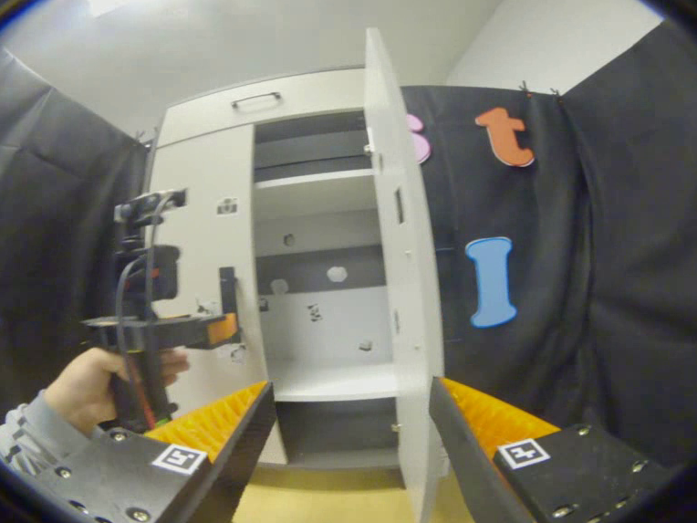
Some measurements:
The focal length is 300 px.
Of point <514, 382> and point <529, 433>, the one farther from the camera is point <514, 382>.
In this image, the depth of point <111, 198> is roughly 83.4 cm.
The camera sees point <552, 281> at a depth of 82.2 cm.
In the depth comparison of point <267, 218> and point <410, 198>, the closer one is point <410, 198>.
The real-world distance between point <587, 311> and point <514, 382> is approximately 39.6 cm.
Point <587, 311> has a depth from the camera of 78.4 cm.
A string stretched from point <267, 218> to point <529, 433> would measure 80.8 cm.
